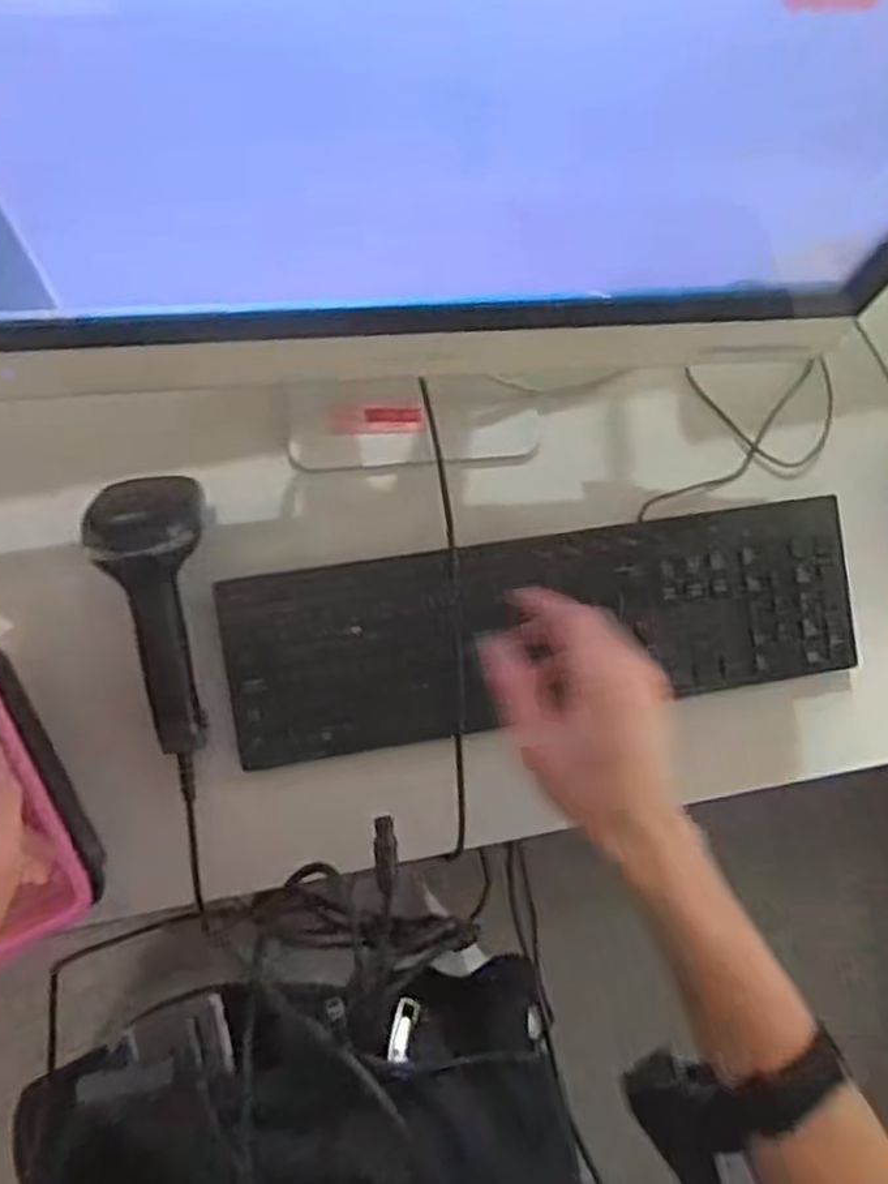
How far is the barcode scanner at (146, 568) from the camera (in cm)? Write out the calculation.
Endpoints: (164, 475), (166, 754)
True span ≈ 17.0 cm
Apparent span = √((166 − 164)² + (754 − 475)²) = 279 px
Focal length ≈ 930 px
Depth = focal length × true span / apparent span = 930 × 17.0 / 279 = 56.7 cm
